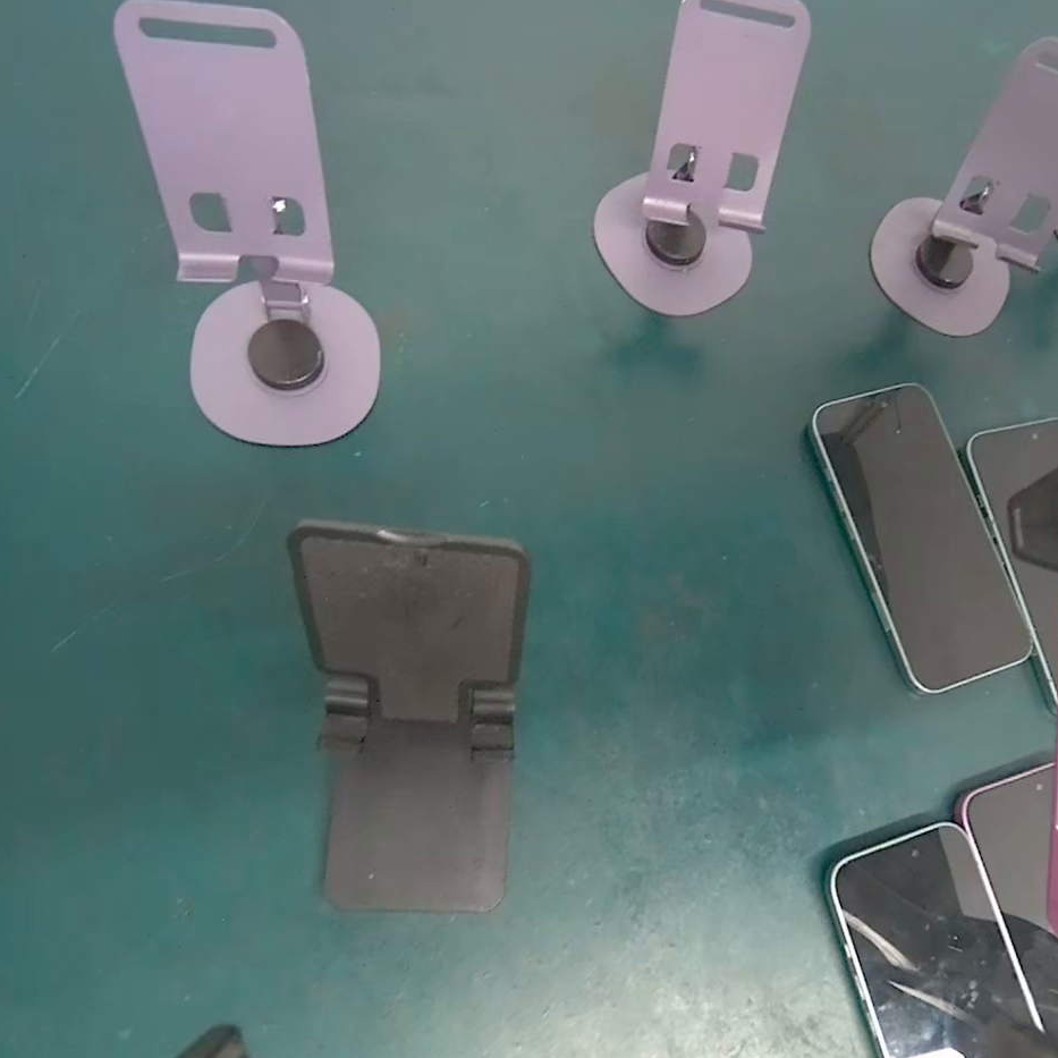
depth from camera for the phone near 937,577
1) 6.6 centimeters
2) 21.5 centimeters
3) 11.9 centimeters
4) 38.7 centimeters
4
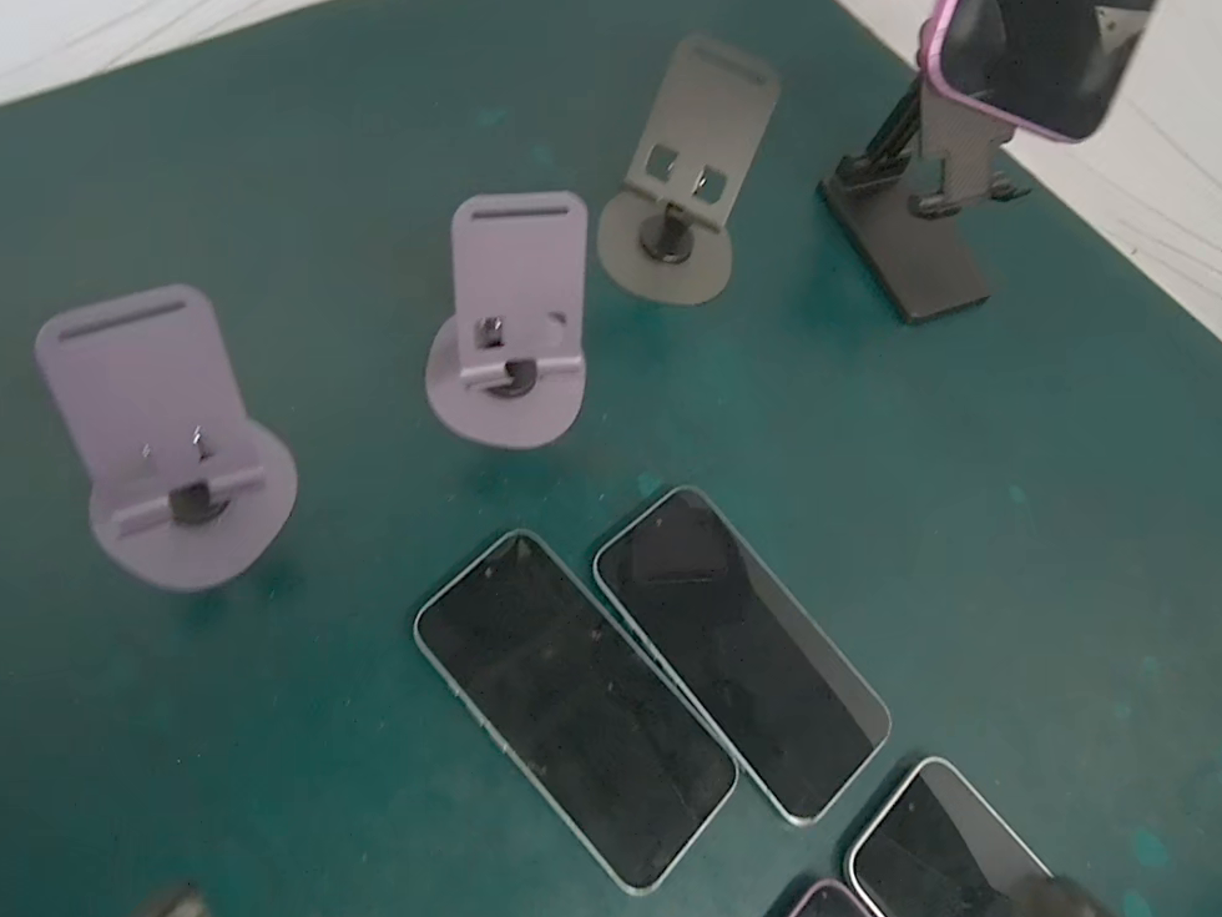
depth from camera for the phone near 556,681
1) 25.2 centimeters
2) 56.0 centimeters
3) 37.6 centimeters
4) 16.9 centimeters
3
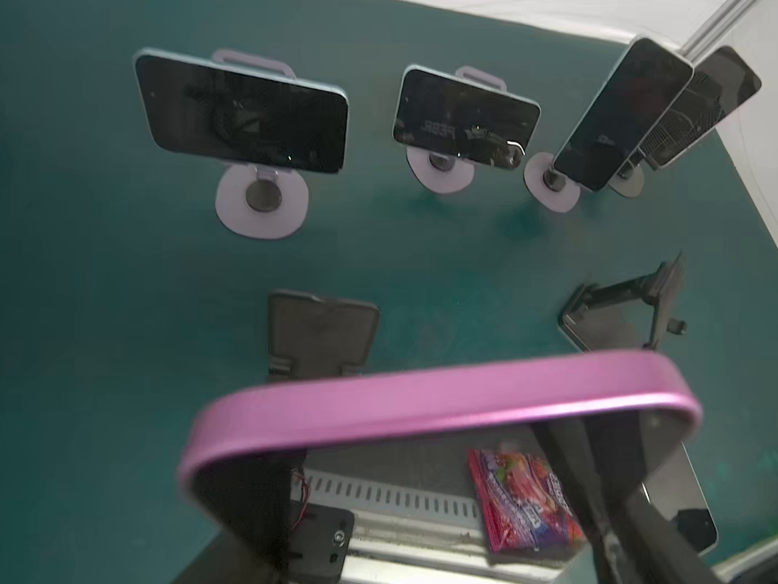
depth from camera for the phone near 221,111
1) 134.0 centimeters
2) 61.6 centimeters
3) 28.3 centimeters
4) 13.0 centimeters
3
